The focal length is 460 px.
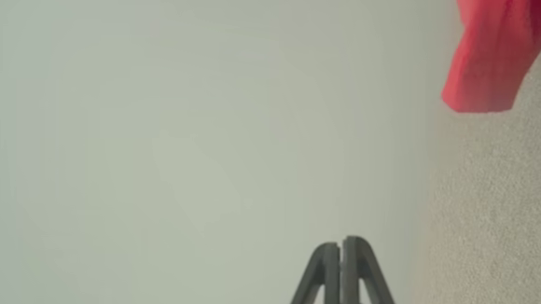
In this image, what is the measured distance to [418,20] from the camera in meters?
0.588

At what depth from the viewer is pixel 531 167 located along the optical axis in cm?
22.7

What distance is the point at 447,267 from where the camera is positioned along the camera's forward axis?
1.203 ft

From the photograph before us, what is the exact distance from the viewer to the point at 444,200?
38.0 centimetres

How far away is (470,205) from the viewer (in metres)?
0.314

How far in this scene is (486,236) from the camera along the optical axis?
0.282 meters
